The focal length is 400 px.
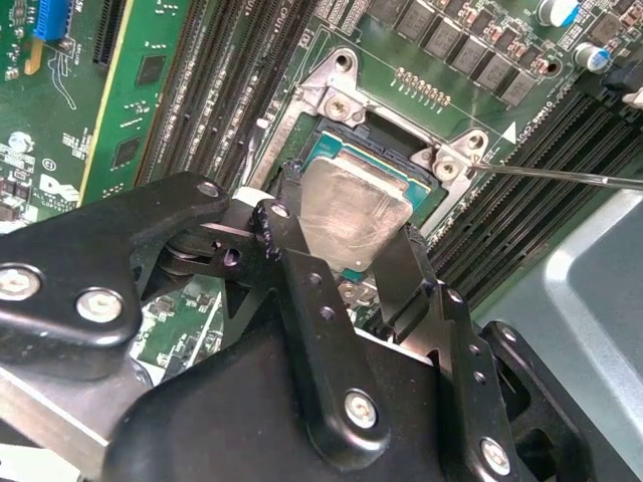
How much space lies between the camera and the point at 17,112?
0.144 meters

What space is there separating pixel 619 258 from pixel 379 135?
0.104 meters

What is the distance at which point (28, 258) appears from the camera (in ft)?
0.200

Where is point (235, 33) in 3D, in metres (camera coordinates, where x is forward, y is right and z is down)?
(0.126, -0.027, -0.065)

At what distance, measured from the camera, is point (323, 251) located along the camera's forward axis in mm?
156

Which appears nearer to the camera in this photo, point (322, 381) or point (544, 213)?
point (322, 381)

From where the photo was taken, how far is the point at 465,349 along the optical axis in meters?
0.092

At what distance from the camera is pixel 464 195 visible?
6.22 inches

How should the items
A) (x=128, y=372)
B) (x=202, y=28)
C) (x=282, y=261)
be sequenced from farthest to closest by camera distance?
(x=202, y=28), (x=282, y=261), (x=128, y=372)

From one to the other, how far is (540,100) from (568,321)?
85mm

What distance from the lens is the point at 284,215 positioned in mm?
112

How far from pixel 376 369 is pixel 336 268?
82 mm

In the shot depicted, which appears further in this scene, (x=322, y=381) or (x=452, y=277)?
(x=452, y=277)

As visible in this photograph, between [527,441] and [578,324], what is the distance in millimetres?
78

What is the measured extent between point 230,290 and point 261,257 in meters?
0.014

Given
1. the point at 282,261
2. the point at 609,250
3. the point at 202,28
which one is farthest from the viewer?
the point at 609,250

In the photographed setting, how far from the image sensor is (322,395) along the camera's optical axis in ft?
0.200

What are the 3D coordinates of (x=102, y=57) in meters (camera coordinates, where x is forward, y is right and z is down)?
(0.124, -0.068, -0.057)

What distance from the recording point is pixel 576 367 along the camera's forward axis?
0.144 m

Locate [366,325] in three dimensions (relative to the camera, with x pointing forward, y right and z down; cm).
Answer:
(20.0, 2.3, 4.4)

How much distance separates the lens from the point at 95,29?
12.8 cm

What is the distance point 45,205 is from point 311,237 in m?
0.114

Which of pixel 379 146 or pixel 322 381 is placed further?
pixel 379 146
